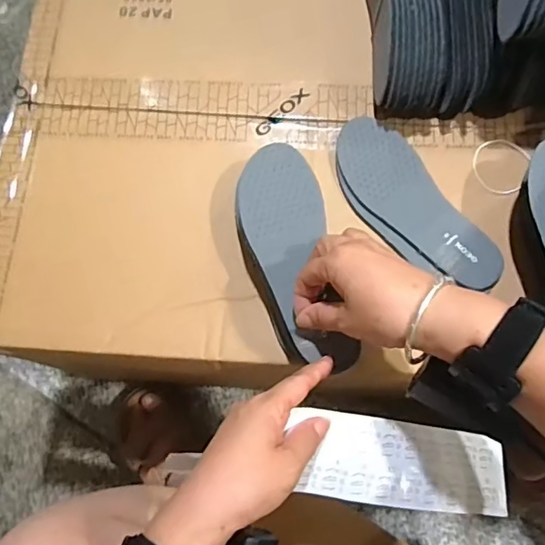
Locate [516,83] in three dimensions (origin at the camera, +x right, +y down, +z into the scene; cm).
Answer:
(22.1, -17.2, 47.4)

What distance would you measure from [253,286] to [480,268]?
0.20 m

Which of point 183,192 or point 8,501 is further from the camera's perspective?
point 8,501

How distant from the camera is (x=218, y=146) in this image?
50.9 cm

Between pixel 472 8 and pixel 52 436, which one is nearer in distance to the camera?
pixel 472 8

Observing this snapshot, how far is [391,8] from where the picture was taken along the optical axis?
46.6 cm

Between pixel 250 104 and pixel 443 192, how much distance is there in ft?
0.68

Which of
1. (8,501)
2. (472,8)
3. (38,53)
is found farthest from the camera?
(8,501)

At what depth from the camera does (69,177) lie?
50.3 cm

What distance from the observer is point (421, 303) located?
0.32 meters

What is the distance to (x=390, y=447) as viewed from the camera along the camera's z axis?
1.274 feet

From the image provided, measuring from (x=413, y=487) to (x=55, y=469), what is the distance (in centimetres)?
55.4

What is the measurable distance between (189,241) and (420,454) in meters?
0.27

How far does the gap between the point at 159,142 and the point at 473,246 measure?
310 millimetres

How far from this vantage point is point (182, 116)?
51.6cm

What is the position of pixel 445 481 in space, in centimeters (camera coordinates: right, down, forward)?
(13.3, 16.1, 40.2)

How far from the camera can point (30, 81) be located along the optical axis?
53.0 centimetres

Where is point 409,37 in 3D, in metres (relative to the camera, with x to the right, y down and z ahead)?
(0.118, -0.203, 0.453)

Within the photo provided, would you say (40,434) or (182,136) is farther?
(40,434)

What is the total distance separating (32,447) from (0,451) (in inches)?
1.80

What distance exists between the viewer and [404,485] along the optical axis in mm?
386

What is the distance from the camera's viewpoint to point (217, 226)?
487 mm

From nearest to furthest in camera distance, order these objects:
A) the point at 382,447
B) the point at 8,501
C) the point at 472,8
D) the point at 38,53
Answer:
the point at 382,447 < the point at 472,8 < the point at 38,53 < the point at 8,501
